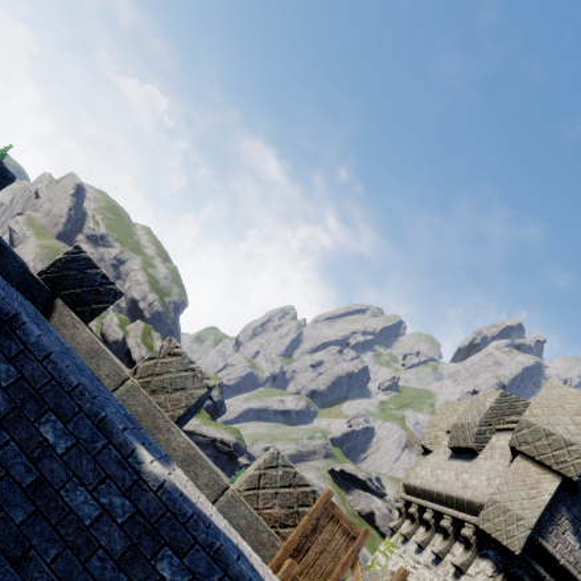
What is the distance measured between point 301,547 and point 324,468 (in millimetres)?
73447

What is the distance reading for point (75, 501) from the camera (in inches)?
146

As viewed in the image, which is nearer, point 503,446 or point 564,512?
point 564,512

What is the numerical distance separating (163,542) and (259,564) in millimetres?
1129

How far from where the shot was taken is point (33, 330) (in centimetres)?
416

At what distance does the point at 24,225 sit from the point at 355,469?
74.1m

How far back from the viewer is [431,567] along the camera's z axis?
9498mm

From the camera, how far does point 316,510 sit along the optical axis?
736cm

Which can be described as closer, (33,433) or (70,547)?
(70,547)

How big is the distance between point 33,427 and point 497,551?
343 inches

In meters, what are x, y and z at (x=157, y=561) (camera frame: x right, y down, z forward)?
(-1.13, 2.32, 3.62)

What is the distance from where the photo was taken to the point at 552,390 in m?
9.20

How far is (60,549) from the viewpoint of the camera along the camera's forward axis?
3572 millimetres

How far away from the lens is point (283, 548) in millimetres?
6987

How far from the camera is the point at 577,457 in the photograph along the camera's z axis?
8129 mm

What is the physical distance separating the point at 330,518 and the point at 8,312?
6.12 metres

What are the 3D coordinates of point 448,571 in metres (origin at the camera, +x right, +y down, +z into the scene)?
(3.36, 5.98, 8.89)

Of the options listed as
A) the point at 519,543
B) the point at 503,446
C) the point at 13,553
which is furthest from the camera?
the point at 503,446

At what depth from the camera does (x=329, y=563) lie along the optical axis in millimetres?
7160

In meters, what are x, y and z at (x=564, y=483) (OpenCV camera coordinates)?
(5.47, 3.87, 8.32)

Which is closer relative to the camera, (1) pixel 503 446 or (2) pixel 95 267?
(2) pixel 95 267

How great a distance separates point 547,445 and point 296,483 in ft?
17.1

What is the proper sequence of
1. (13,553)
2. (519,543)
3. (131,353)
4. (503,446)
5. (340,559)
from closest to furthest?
(13,553)
(340,559)
(519,543)
(503,446)
(131,353)
